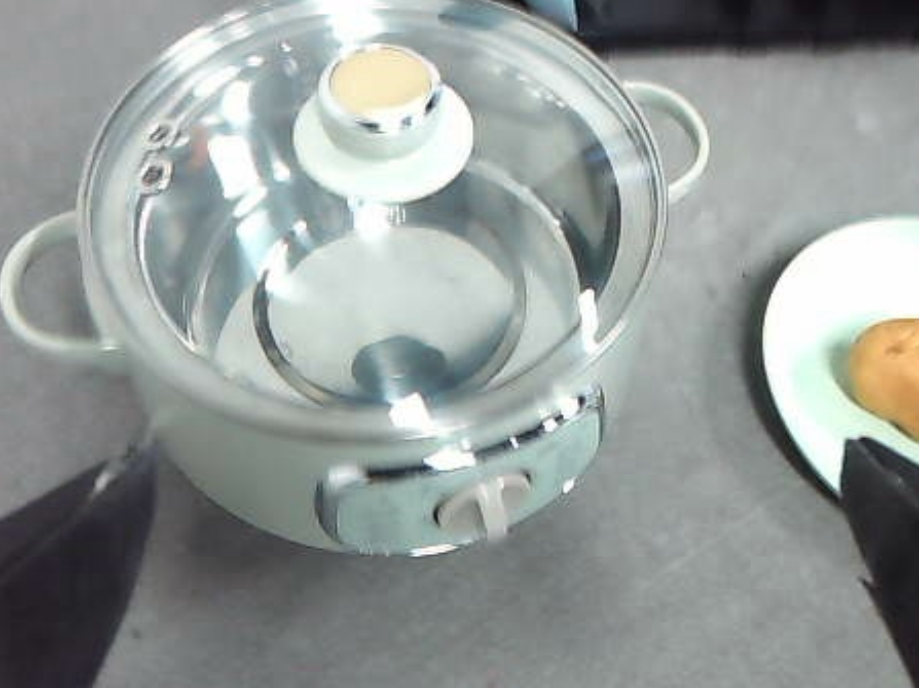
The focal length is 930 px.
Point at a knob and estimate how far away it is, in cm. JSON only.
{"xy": [475, 512], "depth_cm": 36.0}
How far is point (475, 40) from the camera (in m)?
0.46
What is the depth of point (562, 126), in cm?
46.2
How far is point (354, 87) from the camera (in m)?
0.35
